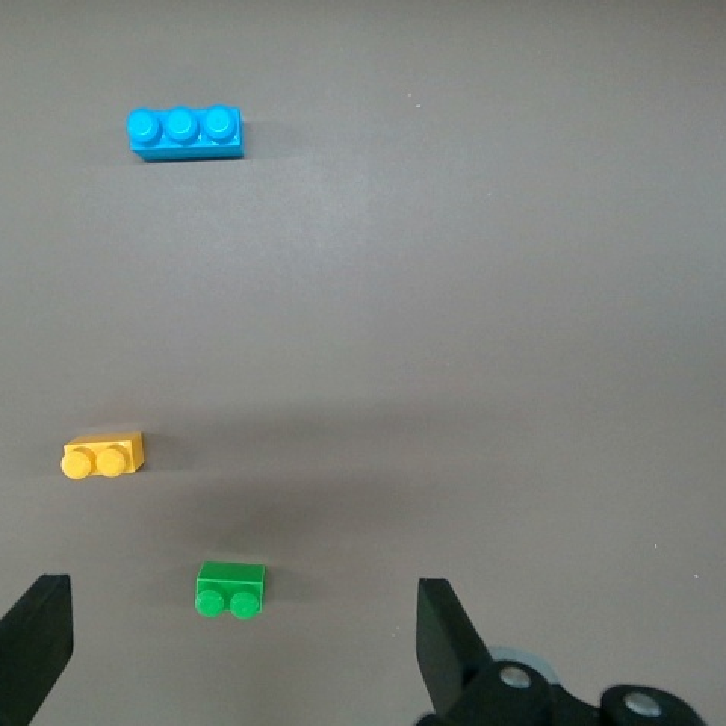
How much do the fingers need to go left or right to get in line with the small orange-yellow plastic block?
Looks like 0.151 meters to the left.
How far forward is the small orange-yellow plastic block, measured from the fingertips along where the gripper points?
I'd say 0.346 meters.
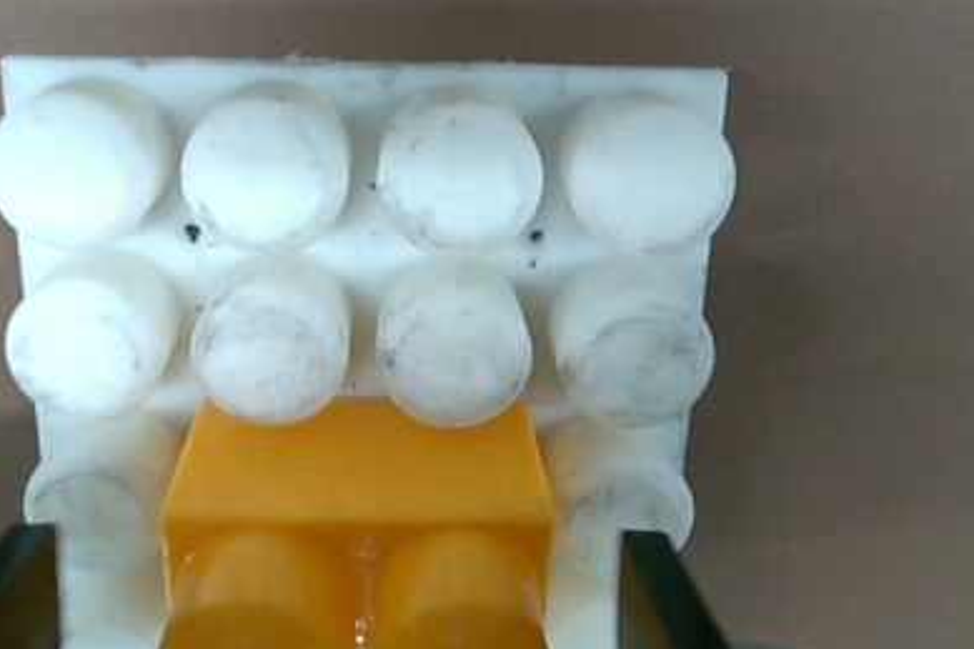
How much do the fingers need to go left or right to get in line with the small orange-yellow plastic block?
Looks like 0.003 meters to the right.
